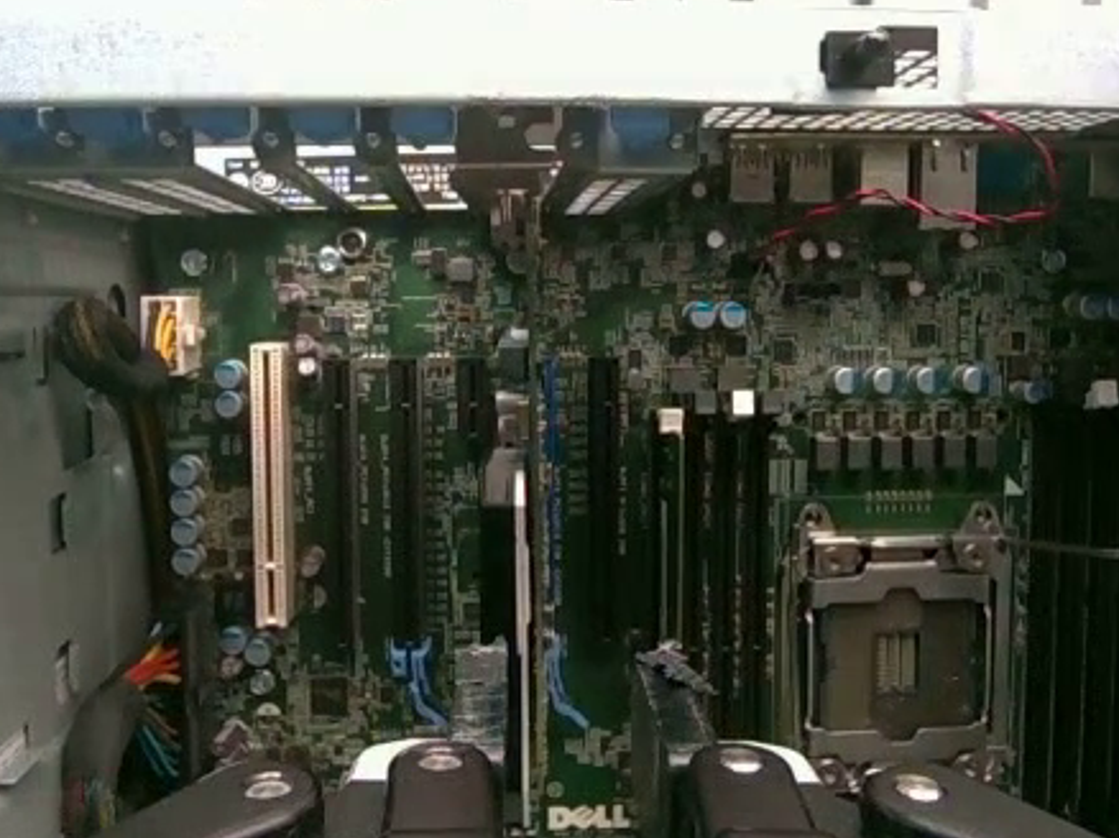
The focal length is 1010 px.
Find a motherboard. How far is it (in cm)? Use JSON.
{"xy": [708, 435], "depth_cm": 31.3}
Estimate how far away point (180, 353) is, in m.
0.288
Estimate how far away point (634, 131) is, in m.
0.196
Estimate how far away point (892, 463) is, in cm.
31.4
